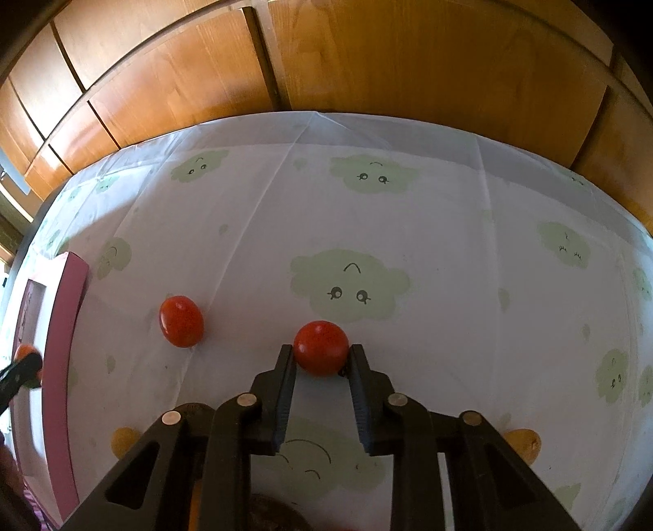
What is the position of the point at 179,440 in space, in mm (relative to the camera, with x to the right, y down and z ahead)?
(-42, 46, 55)

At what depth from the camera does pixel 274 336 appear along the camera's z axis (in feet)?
0.425

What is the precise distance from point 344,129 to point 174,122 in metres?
0.276

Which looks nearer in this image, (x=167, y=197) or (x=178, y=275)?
(x=178, y=275)

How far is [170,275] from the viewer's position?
15.3cm

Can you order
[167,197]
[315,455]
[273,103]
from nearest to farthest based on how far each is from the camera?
1. [315,455]
2. [167,197]
3. [273,103]

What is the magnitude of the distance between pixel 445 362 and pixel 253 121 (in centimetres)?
28.5

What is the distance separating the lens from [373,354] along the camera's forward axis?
12.0 centimetres

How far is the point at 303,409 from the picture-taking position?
11.3cm

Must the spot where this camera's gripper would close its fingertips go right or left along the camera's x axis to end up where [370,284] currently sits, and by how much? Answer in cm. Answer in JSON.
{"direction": "right", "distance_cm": 2.5}

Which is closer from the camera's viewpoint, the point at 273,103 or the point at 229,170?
the point at 229,170

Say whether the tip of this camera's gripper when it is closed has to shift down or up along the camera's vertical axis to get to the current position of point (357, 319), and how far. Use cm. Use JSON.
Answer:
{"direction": "up", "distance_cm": 1.9}

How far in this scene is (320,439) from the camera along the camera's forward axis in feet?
0.346

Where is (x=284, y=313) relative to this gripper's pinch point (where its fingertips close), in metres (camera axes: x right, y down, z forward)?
(-0.021, -0.021, 0.005)

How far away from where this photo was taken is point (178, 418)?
0.063 meters

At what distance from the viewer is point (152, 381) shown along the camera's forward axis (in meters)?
0.122

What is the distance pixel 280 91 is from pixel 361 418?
0.314 metres

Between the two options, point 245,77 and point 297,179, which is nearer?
point 297,179

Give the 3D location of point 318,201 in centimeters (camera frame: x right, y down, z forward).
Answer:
(-0.2, -5.7, 16.4)

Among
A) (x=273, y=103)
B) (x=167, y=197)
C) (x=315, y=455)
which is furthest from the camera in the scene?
(x=273, y=103)

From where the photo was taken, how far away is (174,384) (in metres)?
0.121

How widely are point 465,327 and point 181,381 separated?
162 mm

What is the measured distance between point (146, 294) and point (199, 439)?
0.131 m

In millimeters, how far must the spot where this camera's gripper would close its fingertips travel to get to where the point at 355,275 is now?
47

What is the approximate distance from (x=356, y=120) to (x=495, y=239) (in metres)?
0.168

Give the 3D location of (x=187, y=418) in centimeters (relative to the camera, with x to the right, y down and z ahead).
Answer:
(-4.5, 4.5, 6.8)

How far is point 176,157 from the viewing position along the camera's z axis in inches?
8.76
